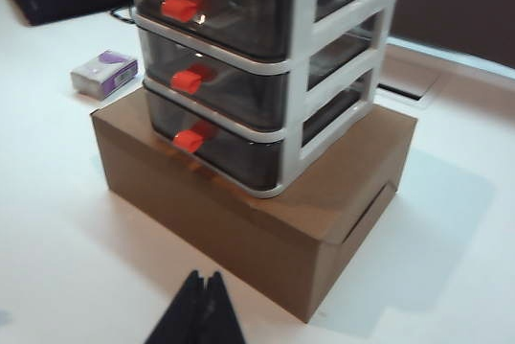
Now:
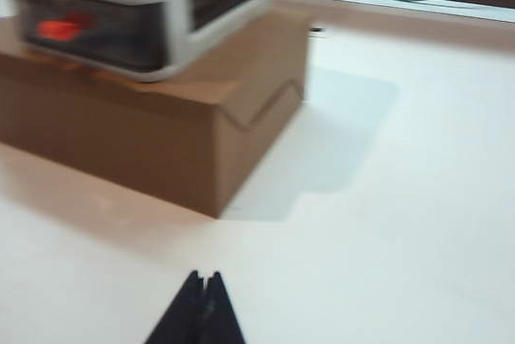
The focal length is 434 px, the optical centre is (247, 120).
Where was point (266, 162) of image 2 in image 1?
[353, 261]
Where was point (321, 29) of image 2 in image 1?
[420, 97]
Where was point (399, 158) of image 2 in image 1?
[489, 279]
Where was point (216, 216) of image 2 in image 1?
[306, 321]
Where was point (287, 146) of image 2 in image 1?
[375, 244]
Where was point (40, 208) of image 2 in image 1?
[149, 277]
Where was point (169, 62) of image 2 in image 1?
[279, 183]
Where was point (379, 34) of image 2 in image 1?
[482, 109]
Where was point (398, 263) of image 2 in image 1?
out of view
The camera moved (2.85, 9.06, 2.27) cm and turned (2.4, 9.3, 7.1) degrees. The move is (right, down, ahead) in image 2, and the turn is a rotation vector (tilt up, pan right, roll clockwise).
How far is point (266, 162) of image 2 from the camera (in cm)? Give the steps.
Match in image 1: (353, 261)
Lens distortion: small
With the camera's turn undone = (353, 261) rotated by (-2.4, -9.3, -7.1) degrees = (299, 267)
Parallax in y = 267 - 162 = 105 px
Pixels from centre = 267 - 120 = 147 px
Depth = (focal length * move down - pixels from centre * move ahead) / parallax = (434 * 9.06 - 147 * 2.27) / 105 = (3932.04 - 333.69) / 105 = 3598.35 / 105 = 34.3 cm
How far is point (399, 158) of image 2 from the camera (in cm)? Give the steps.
Match in image 1: (489, 279)
Lens distortion: small
With the camera's turn undone = (489, 279) rotated by (-2.4, -9.3, -7.1) degrees = (424, 262)
Parallax in y = 262 - 158 = 104 px
Pixels from centre = 262 - 120 = 142 px
Depth = (focal length * move down - pixels from centre * move ahead) / parallax = (434 * 9.06 - 142 * 2.27) / 104 = (3932.04 - 322.34) / 104 = 3609.7 / 104 = 34.7 cm
